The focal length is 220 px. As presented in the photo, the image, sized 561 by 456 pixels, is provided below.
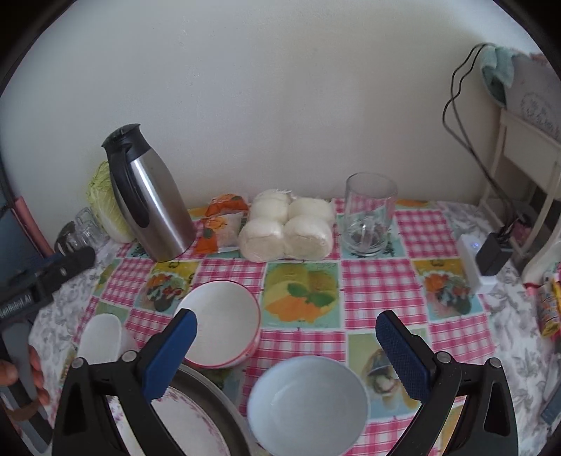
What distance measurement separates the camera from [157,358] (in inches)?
2.58

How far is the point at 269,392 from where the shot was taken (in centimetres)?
18.3

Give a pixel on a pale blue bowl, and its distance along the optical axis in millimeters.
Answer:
[309, 400], 184 millimeters

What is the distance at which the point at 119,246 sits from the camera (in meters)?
0.46

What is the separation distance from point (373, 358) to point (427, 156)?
44.8 centimetres

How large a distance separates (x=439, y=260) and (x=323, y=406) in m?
0.30

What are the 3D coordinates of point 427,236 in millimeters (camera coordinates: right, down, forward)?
(275, -20, 350)

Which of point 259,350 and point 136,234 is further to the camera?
point 136,234

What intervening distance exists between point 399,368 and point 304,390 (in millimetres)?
155

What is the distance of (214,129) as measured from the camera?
40.6 cm

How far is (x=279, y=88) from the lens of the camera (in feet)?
1.11

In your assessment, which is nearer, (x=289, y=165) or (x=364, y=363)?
(x=364, y=363)

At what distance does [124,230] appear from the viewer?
0.41m

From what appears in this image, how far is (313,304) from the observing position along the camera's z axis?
292mm

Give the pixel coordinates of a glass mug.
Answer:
(368, 214)

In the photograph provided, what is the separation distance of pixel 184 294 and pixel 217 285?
0.11 meters

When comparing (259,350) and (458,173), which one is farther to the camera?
(458,173)

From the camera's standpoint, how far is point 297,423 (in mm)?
168

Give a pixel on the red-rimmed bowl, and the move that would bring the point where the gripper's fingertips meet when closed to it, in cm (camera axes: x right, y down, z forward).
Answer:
(220,322), offset (-8.4, 6.1, 13.1)

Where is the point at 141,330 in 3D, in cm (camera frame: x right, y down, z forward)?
(-24.1, 14.1, 28.7)

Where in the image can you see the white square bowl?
[100, 336]

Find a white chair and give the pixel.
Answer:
(526, 168)

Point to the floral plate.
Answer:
[182,421]
